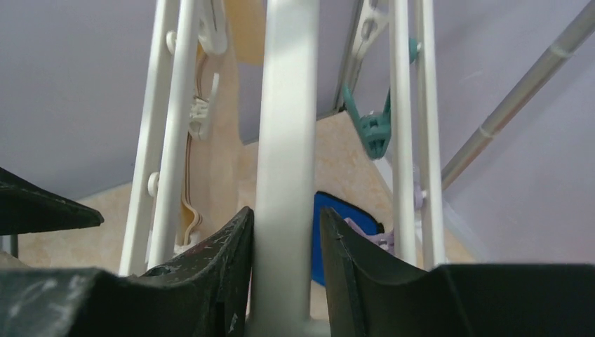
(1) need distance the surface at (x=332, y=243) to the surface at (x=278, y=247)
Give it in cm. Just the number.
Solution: 3.2
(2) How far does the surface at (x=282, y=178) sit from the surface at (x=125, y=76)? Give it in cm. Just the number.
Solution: 46.8
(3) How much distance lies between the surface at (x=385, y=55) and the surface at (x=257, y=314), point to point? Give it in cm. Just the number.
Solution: 61.5
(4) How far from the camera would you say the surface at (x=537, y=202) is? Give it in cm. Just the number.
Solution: 46.1
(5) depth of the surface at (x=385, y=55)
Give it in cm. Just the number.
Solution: 62.5
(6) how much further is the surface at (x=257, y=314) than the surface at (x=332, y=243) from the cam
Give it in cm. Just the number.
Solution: 2.3
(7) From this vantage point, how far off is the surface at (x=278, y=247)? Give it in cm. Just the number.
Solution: 12.4
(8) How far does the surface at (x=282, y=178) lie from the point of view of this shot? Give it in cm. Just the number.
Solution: 12.6
